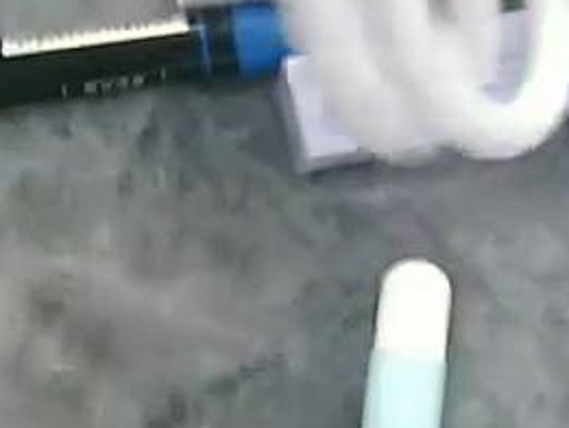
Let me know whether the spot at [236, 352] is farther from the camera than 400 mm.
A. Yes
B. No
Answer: B
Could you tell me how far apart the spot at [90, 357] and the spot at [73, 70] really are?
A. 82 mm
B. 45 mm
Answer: B
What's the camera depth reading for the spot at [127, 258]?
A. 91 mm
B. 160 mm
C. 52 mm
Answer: B
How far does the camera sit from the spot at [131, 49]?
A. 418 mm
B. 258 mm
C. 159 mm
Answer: C
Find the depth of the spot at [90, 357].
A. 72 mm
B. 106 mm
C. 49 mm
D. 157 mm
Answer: D
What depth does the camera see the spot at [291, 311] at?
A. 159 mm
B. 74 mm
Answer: A
